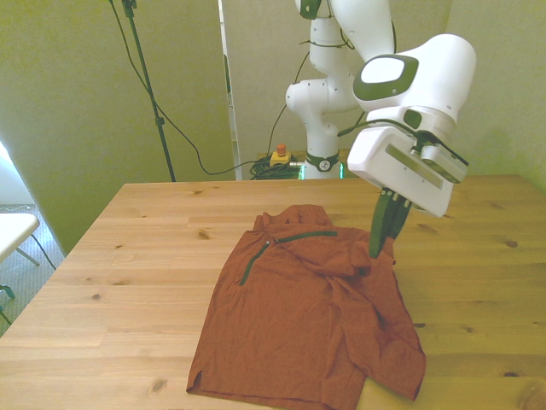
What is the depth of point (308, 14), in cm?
81.0
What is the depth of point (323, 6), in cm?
78.5
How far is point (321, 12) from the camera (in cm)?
80.1
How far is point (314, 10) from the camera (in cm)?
79.2
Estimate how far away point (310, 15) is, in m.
0.81
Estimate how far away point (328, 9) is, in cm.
79.2
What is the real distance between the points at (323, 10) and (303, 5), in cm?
5.1
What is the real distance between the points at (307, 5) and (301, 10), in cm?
2.3
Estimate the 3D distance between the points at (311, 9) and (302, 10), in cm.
2.5
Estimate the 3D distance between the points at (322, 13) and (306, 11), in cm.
3.8
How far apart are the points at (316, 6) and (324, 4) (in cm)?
2.0
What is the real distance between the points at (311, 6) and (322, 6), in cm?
2.7
